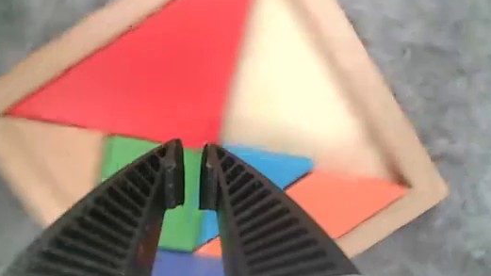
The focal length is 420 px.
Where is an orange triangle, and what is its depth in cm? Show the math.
Pixel: (340, 201)
Edges: (334, 172), (365, 219)
Size in pixels = √((365 − 334)² + (219 − 172)²) = 56 px
True size ≈ 2.1 cm
Distance from the camera = focal length × true size ÷ size in pixels = 420 × 2.1 ÷ 56 = 15.8 cm
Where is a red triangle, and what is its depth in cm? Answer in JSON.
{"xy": [155, 85], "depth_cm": 14.4}
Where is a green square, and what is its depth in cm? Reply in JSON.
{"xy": [181, 226], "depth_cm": 14.5}
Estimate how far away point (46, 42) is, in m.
0.14
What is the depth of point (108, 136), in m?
0.15
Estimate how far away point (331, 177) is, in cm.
15.1
